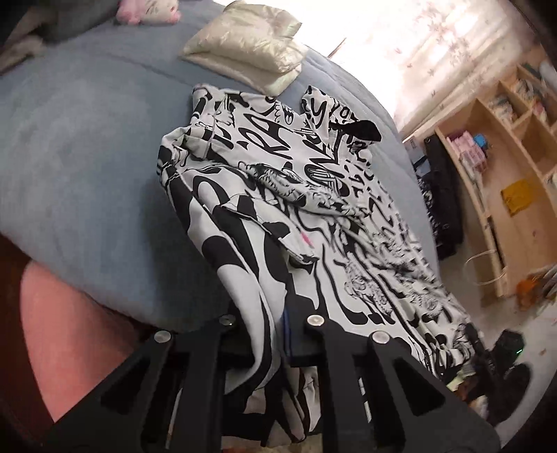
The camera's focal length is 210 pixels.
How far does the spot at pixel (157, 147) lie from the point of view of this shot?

The range from the camera to the spot at pixel (157, 147) is 287 mm.

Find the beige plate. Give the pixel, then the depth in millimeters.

This image doesn't seem to have a beige plate in it.

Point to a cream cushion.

(243, 52)

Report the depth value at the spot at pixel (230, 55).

From the viewpoint of this photo, the spot at pixel (230, 55) is 424 mm away.

